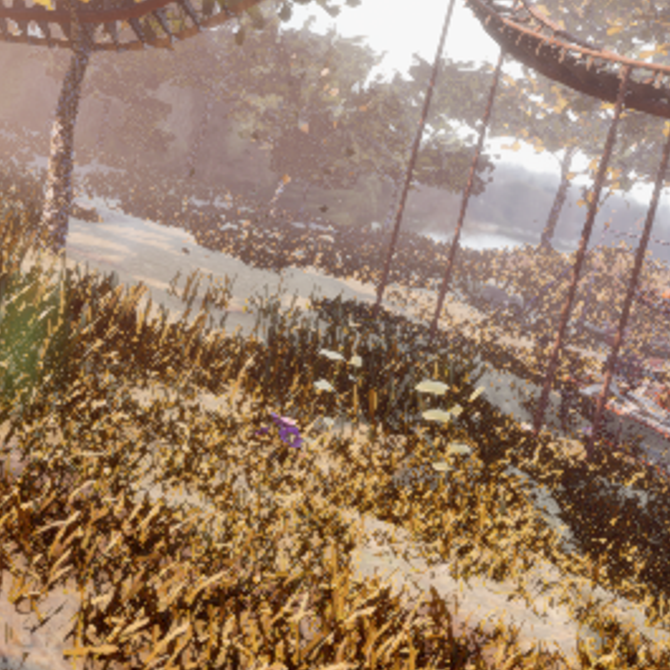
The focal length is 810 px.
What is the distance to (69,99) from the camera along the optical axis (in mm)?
21873

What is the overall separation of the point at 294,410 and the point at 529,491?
4.34 meters

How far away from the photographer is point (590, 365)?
30904 mm

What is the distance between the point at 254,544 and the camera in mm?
8633

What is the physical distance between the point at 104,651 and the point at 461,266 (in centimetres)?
5218

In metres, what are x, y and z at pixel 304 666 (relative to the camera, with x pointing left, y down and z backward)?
(0.25, 2.02, -5.63)

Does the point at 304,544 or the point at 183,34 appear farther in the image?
the point at 183,34

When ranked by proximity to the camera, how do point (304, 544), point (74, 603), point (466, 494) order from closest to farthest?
point (74, 603) → point (304, 544) → point (466, 494)

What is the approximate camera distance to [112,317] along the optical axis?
1591cm

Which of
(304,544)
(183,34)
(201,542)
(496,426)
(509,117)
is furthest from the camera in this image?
(509,117)

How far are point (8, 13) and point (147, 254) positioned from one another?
11.1 m

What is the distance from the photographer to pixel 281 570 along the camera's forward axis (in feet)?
27.9

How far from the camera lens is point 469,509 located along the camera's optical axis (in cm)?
1277

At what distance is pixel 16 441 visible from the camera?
8.28m

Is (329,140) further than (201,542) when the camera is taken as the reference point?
Yes

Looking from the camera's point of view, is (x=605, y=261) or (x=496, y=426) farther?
(x=605, y=261)

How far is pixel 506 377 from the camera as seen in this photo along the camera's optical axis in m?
27.6

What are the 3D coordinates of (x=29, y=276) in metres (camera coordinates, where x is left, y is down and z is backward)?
(5.46, -1.02, -13.79)

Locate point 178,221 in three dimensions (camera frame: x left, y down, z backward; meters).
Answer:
(9.04, -6.56, -45.21)

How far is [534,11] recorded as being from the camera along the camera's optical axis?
25.3 metres

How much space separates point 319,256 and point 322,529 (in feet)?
110

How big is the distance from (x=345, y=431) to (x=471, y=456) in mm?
2238

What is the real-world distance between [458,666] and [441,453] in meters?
7.92
